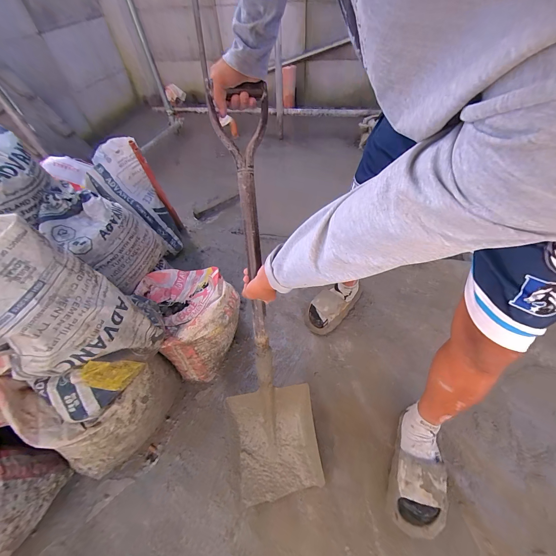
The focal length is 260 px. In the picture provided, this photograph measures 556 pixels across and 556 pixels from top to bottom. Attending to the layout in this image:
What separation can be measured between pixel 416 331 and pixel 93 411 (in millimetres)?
1020

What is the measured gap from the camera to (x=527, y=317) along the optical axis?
1.247ft

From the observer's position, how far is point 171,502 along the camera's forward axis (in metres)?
0.710

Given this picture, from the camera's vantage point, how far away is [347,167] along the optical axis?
91.00 inches

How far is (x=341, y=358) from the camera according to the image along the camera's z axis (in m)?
0.923

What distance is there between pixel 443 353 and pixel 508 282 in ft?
0.717

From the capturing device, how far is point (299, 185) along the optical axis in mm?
2281

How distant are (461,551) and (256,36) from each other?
3.781 ft

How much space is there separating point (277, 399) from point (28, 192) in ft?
2.770

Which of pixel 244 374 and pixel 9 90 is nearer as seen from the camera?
pixel 244 374

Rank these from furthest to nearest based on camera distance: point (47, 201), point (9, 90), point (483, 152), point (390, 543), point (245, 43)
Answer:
point (9, 90)
point (47, 201)
point (390, 543)
point (245, 43)
point (483, 152)

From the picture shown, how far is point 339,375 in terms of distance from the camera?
88.1 centimetres

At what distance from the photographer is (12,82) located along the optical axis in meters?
1.514

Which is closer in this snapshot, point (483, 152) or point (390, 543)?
point (483, 152)

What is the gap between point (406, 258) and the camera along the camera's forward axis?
24.8cm

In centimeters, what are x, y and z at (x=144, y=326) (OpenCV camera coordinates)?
(-33.1, 12.1, 64.9)

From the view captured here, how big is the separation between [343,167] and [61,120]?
81.71 inches

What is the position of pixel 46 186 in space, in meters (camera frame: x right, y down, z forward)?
(-0.633, -0.250, 0.716)

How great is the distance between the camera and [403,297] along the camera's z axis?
1063 mm

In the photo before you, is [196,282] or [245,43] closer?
[245,43]

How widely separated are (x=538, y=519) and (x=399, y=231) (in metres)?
0.923

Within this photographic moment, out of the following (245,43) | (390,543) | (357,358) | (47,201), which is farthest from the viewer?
(357,358)

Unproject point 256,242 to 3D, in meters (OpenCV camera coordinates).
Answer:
(-0.048, -0.080, 0.586)
